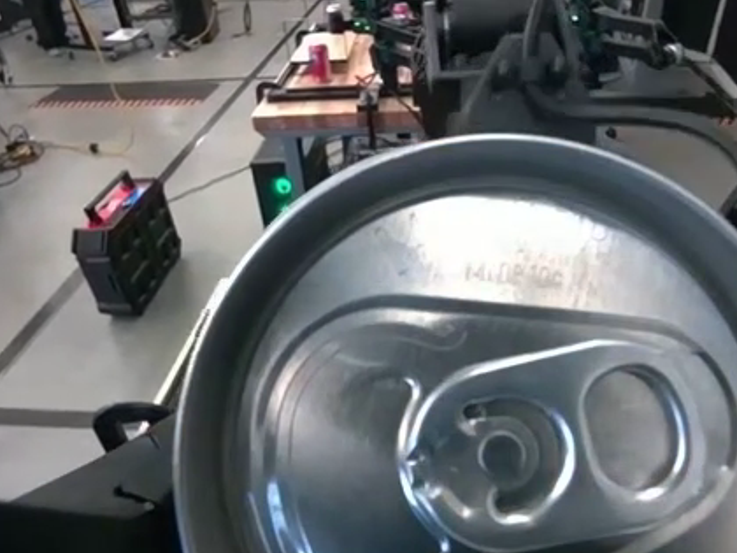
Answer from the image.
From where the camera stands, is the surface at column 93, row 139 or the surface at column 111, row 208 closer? The nearer one is the surface at column 111, row 208.
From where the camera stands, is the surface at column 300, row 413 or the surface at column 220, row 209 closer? The nearer one is the surface at column 300, row 413.
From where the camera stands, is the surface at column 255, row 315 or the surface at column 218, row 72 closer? The nearer one is the surface at column 255, row 315.
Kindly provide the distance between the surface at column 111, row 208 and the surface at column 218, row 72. The distance is about 3.14 metres.
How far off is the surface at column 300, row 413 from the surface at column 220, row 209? Roughly 3.15 metres.
